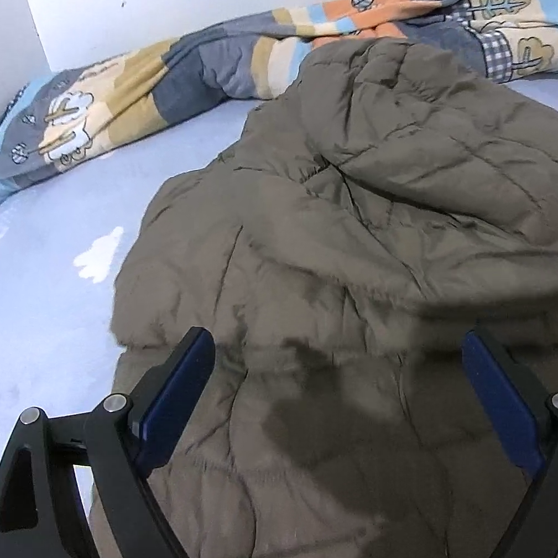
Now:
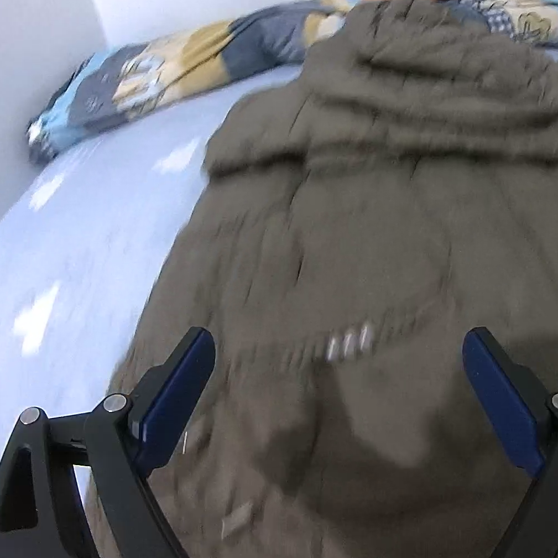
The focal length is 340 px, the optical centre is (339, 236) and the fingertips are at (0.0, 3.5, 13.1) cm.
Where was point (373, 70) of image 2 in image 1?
[342, 181]
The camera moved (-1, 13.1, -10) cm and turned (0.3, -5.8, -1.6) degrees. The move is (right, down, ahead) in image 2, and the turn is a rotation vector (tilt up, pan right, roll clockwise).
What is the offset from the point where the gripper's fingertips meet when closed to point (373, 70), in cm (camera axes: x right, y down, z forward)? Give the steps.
Same point in image 1: (342, 181)
Lens distortion: too large to triangulate
Estimated depth ≈ 29.5 cm
Right of the camera ≈ 3.2 cm
Down from the camera ≈ -15.8 cm
Offset = (right, down, depth) - fingertips = (3.2, -15.8, 29.5) - (0.0, 3.5, 13.1) = (3.2, -19.3, 16.4) cm
Between the fingers? no
